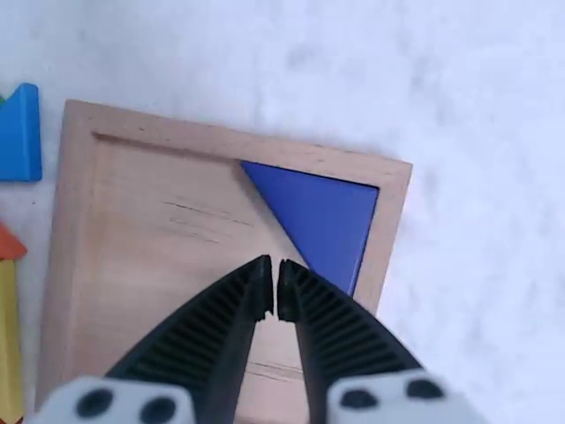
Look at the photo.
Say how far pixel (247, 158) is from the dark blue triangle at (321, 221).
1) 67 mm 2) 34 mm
2)
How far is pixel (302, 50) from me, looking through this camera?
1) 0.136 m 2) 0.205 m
1)
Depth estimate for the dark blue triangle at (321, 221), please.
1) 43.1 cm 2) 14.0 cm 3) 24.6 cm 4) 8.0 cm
2)
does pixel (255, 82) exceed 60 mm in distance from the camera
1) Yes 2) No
1)
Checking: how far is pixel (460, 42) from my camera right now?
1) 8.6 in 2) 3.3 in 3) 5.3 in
3)
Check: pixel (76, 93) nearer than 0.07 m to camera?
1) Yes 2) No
2)
